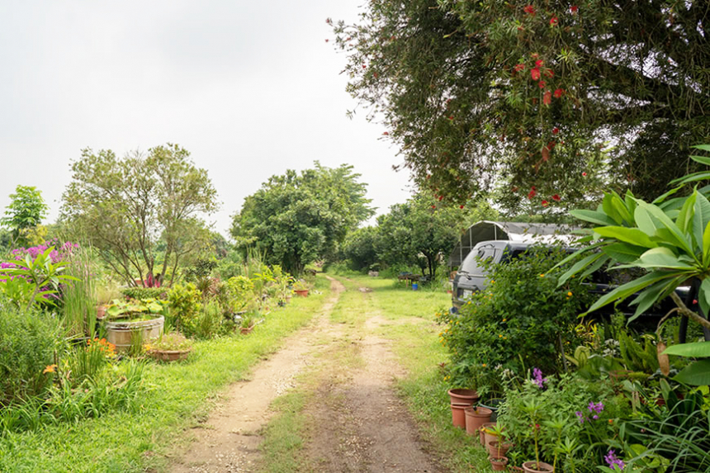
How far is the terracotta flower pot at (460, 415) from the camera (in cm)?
422.7
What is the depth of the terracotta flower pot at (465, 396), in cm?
428.5
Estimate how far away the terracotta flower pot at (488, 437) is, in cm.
378.2
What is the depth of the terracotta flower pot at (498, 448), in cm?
336.8
